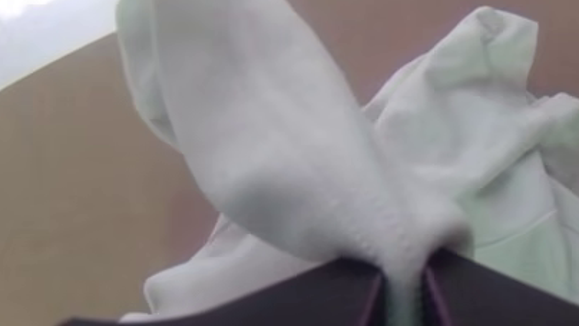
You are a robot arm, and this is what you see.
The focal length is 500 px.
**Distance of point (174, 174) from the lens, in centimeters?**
35.1 centimeters

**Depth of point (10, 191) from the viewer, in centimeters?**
34.0 centimeters

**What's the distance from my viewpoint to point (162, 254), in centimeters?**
33.1 centimeters

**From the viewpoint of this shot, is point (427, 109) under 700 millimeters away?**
yes

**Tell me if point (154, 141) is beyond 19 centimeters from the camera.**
yes

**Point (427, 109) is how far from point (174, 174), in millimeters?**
184 millimeters

